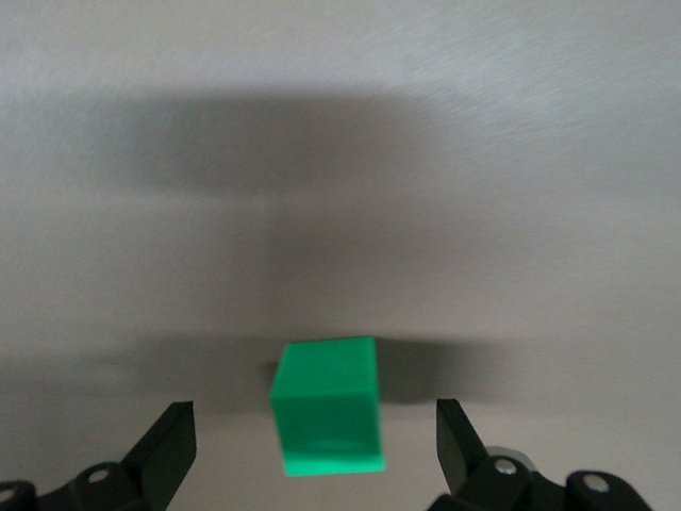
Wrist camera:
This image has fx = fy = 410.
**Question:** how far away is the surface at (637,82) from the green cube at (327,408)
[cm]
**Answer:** 14.4

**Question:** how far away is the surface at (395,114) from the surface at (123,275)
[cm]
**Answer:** 11.8

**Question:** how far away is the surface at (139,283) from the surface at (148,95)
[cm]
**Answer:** 7.0

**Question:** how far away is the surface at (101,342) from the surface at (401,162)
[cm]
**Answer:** 14.1

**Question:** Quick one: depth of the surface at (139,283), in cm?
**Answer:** 16.0

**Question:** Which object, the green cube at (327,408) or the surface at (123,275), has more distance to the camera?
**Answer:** surface at (123,275)

